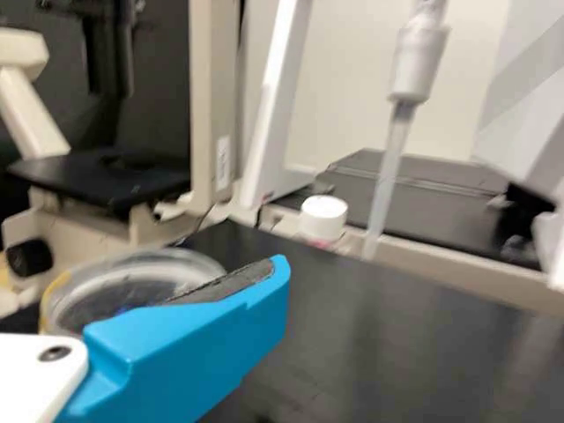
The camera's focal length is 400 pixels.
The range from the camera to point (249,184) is 44.8 cm.
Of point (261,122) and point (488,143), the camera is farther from point (488,143).
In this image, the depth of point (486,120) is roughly 55.9 cm.
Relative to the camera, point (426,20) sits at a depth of 31.7 cm.
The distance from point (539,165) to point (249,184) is 29.8 cm.
